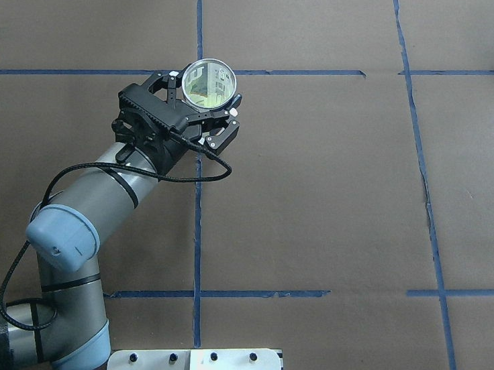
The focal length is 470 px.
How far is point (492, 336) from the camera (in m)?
0.737
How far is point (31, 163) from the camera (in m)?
0.828
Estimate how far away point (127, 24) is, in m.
0.933
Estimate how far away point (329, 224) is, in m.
0.795
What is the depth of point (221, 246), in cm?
78.6
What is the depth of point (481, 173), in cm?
82.9
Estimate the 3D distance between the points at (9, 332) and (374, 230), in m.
0.571
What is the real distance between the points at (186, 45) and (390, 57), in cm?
39.7
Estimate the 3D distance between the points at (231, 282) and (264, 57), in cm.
41.8
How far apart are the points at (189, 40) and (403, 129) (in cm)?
43.7
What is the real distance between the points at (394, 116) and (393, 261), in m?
0.259
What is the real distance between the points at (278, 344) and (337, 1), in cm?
65.7
